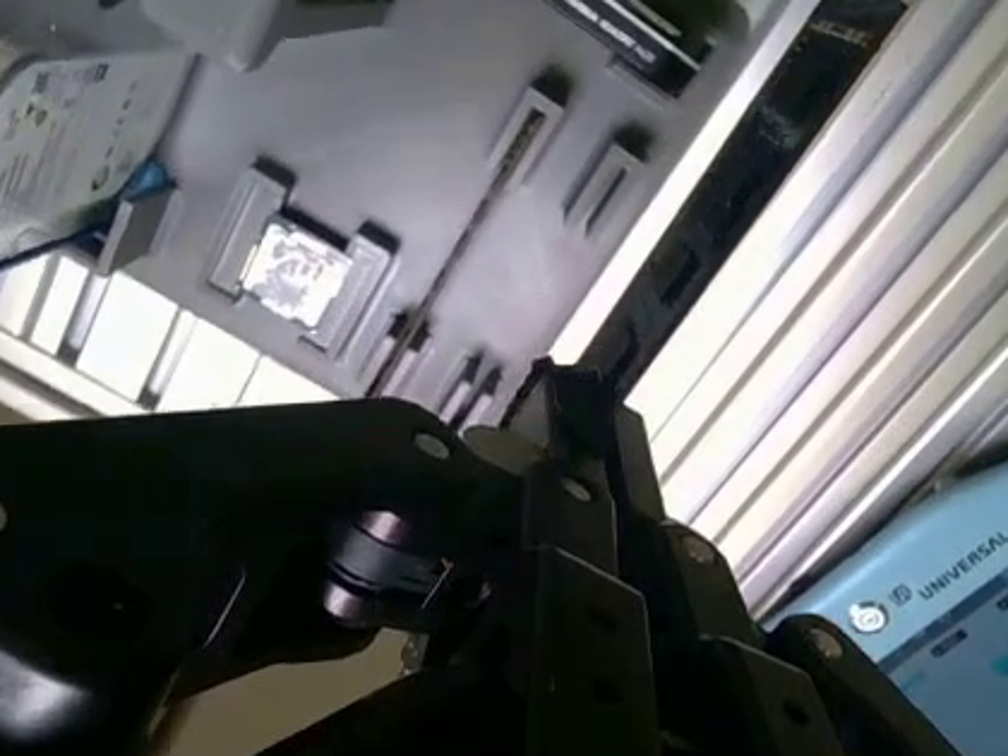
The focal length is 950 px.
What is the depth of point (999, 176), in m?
0.364
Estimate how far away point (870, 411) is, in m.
0.413
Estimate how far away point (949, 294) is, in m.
0.386
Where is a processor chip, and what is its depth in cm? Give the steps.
Location: (296, 274)
Edges: (252, 250), (338, 297)
Apparent span = √((338 - 252)² + (297 - 250)²) = 98 px
Physical span ≈ 3.9 cm
Depth = focal length · physical span / apparent span = 950 · 3.9 / 98 = 37.8 cm
